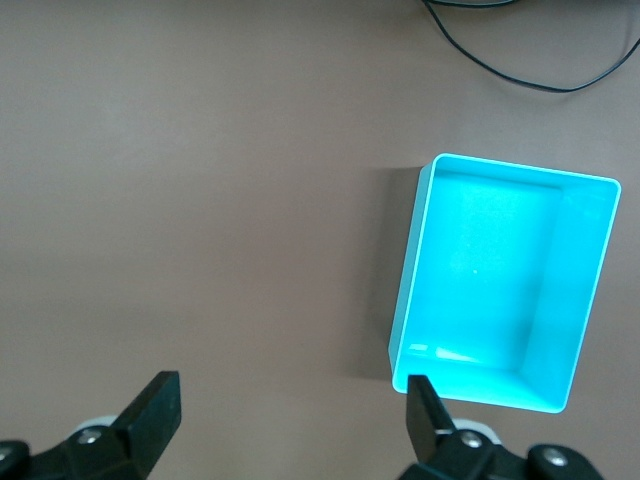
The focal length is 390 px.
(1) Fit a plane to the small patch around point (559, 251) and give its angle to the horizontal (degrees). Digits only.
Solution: 88
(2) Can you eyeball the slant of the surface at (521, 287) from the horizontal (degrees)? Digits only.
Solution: 2
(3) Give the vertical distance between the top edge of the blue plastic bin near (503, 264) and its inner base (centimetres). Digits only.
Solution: 10.6
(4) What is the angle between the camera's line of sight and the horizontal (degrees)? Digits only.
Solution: 82
